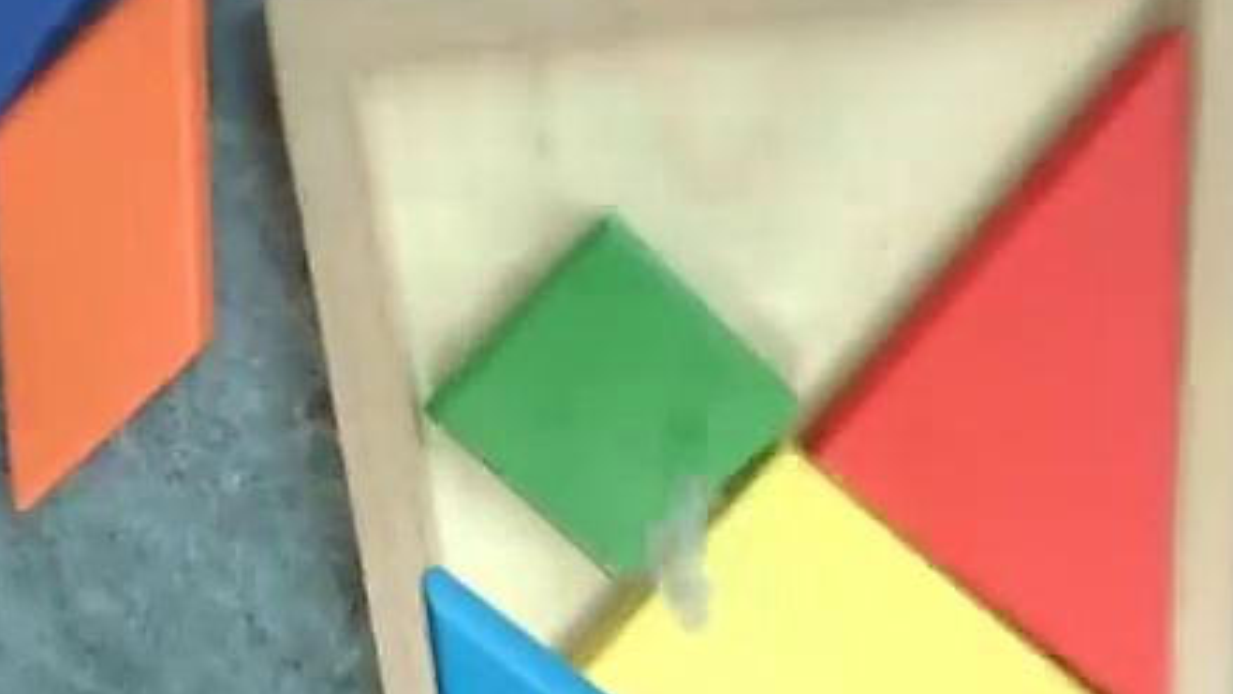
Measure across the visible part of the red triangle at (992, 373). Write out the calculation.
Real span ≈ 4.1 cm
Endpoints: (863, 369), (1177, 381)
Apparent span = √((1177 - 863)² + (381 - 369)²) = 314 px
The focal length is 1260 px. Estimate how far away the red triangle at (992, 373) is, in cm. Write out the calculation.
Distance = focal length × real span / apparent span = 1260 × 4.1 / 314 = 16.5 cm
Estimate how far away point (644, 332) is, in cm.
16.3
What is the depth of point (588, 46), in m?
0.157
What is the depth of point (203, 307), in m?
0.163
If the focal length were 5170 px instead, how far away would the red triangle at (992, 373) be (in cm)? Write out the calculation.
Distance = focal length × real span / apparent span = 5170 × 4.1 / 314 = 67.5 cm
